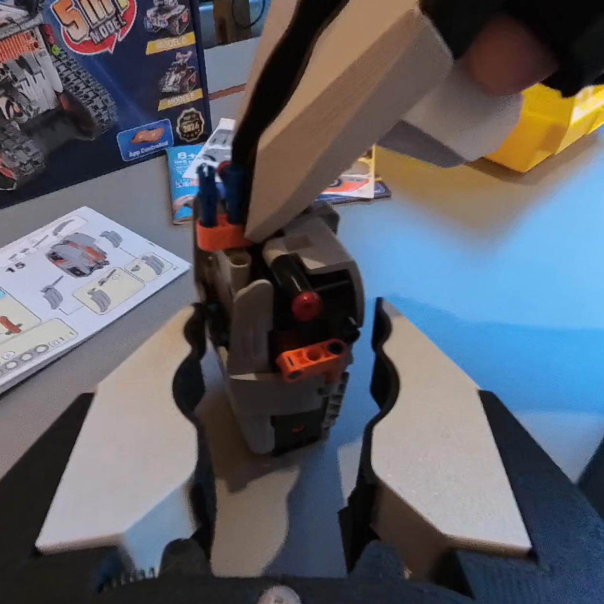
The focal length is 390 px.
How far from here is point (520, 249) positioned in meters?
0.304

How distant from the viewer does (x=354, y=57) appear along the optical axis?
8.3 centimetres

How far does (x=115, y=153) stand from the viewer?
36.1cm

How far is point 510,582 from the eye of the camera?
0.053 metres

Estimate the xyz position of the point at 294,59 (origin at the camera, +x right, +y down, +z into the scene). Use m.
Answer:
(-0.003, -0.061, 0.107)

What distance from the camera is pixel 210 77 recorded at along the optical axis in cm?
55.4

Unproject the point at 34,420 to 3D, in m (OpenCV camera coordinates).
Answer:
(-0.138, 0.062, 0.190)

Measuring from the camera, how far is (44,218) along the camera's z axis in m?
0.315

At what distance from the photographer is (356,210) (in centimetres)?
33.4

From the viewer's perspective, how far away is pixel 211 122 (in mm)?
414

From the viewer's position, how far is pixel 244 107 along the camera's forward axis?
11.0cm

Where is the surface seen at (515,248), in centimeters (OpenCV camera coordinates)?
(15.9, -3.7, 30.3)
